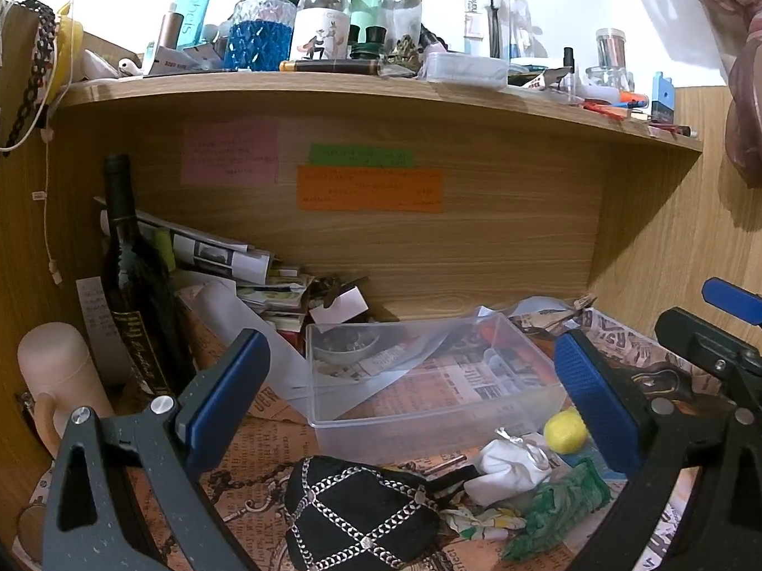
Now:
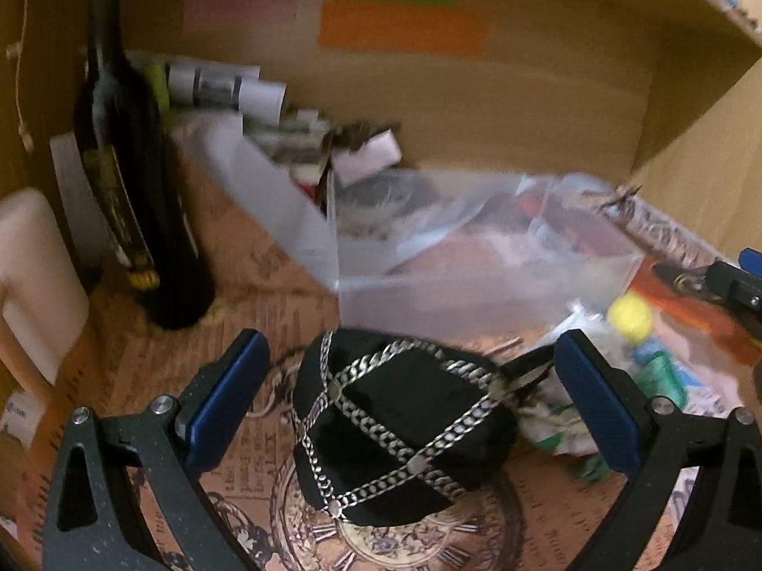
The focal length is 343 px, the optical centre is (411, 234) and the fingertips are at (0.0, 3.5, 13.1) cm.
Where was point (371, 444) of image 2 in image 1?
[336, 529]
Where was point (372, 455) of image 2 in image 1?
[337, 536]
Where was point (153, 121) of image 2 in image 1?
[166, 288]
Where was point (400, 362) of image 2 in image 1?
[353, 480]
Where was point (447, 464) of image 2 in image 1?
[386, 543]
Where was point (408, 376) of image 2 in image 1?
[359, 488]
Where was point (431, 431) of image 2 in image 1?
[375, 522]
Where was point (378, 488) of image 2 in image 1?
[342, 557]
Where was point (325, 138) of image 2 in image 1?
[303, 295]
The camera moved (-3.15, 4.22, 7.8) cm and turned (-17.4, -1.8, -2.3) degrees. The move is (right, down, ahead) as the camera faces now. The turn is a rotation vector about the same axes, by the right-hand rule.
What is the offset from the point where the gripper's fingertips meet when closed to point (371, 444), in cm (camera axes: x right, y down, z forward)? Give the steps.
Match in image 1: (336, 529)
Lens distortion: too large to triangulate
Depth ≈ 12.2 cm
Right of the camera ≈ -1.6 cm
Down from the camera ≈ 8.7 cm
Offset = (right, down, depth) - fingertips = (-1.6, 8.7, 12.2) - (0.0, 3.5, 13.1) = (-1.6, 5.2, -0.9) cm
Would the fingertips close on that exact spot? no
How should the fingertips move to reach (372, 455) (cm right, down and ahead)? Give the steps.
Match in image 1: (337, 536)
Lens distortion: too large to triangulate
Depth ≈ 12.1 cm
Right of the camera ≈ -1.6 cm
Down from the camera ≈ 9.2 cm
Offset = (right, down, depth) - fingertips = (-1.6, 9.2, 12.1) - (0.0, 3.5, 13.1) = (-1.6, 5.7, -1.0) cm
Would the fingertips close on that exact spot? no
